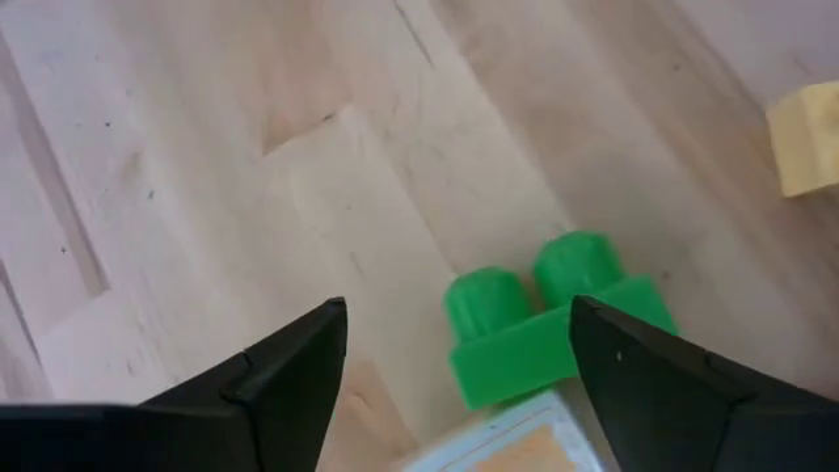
<question>Stitching this image onto the left end of a panorama, would the yellow brick located at (806, 118) sit nearer the stitch line than the far edge?</question>
<answer>Yes</answer>
<question>Between the green two-stud brick located at (551, 321) and the image centre, which has the smaller pixel x-coordinate, the centre or the object?</question>
<answer>The centre</answer>
<question>Slicing the image top to bottom at a point between the yellow brick located at (806, 118) and the green two-stud brick located at (551, 321), would the green two-stud brick located at (551, 321) be in the right or left half?</question>
<answer>Left</answer>
<question>In standard image coordinates, where y grows downward, which of the green two-stud brick located at (551, 321) or the yellow brick located at (806, 118) has the smaller y value?</question>
<answer>The yellow brick</answer>
<question>With pixel rows counted downward from the top edge, which has the larger row number, the yellow brick located at (806, 118) or the green two-stud brick located at (551, 321)?</question>
<answer>The green two-stud brick</answer>
